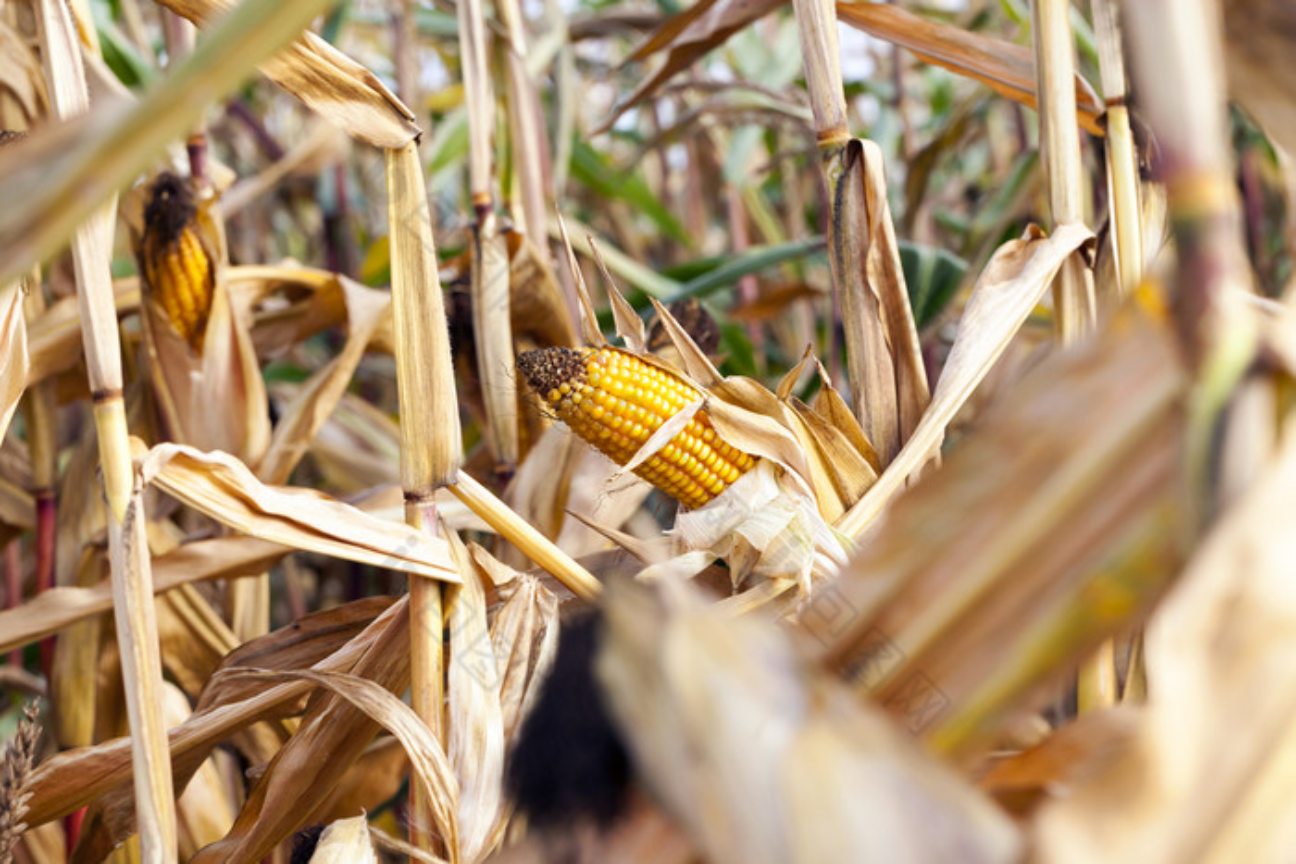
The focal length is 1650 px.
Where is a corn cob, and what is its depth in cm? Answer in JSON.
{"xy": [634, 415], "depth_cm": 100.9}
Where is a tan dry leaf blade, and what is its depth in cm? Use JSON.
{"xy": [1019, 543], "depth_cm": 62.5}
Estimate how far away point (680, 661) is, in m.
0.61
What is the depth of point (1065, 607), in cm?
62.0
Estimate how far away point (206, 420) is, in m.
1.42
